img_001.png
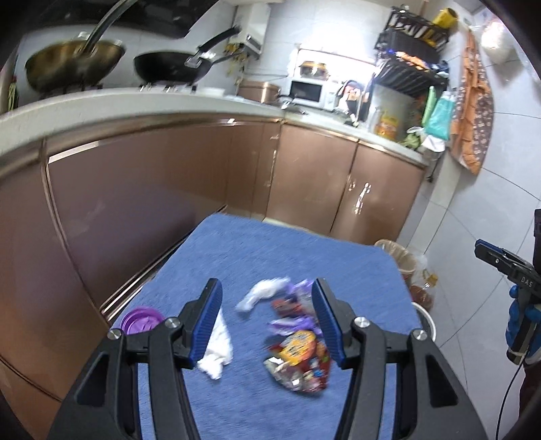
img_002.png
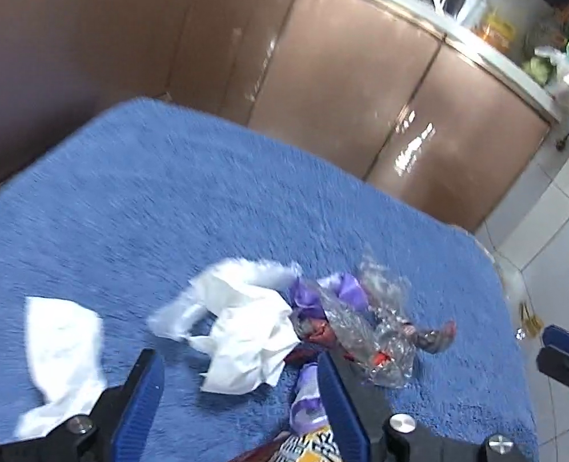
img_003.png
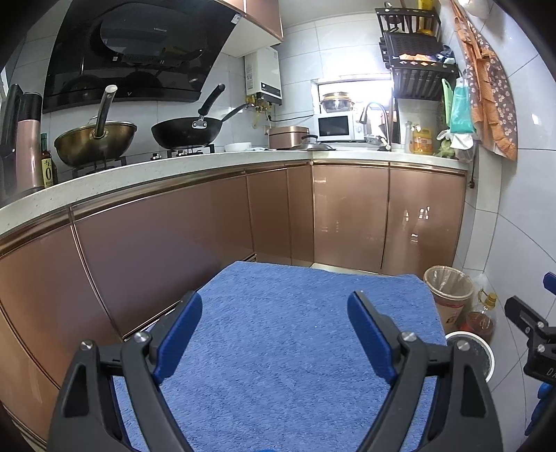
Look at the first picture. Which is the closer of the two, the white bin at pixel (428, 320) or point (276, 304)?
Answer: Point (276, 304).
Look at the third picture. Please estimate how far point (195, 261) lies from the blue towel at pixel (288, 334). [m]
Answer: 0.351 metres.
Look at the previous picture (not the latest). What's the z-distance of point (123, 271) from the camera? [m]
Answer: 0.234 metres.
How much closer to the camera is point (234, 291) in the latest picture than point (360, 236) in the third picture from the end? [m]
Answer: 0.755 metres.
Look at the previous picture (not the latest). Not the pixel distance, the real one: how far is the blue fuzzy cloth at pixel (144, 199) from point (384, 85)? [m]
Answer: 0.938 metres.
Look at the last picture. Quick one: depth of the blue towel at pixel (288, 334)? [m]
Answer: 0.375 metres.
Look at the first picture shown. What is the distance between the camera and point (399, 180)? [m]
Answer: 1.034 metres.
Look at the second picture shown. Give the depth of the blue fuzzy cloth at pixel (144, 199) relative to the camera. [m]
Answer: 0.295 metres.
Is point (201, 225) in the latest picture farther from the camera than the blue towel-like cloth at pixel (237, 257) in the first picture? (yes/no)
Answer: Yes.
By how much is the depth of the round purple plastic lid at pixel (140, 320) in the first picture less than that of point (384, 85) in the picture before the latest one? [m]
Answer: 0.730 metres.
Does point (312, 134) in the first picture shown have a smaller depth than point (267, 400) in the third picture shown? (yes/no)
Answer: No.
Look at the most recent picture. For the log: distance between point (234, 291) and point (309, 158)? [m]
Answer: 0.896 metres.
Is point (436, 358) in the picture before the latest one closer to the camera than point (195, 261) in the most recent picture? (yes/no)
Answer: Yes.
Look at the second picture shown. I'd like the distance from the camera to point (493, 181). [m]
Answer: 1.049 metres.
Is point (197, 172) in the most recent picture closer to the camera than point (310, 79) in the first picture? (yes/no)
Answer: Yes.
